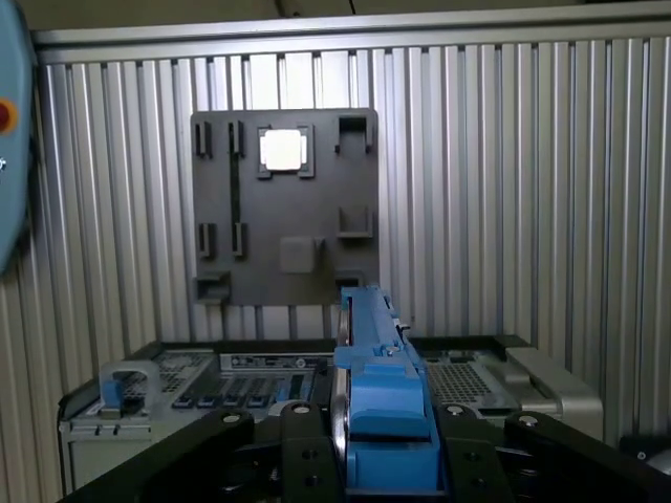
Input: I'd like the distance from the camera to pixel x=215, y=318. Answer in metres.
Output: 0.473m
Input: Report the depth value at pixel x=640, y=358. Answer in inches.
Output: 18.6in
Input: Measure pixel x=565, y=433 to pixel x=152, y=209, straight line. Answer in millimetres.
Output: 459mm
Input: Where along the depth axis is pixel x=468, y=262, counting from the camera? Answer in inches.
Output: 18.3in
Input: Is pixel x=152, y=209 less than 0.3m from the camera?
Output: No
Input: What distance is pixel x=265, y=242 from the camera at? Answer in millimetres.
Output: 461mm
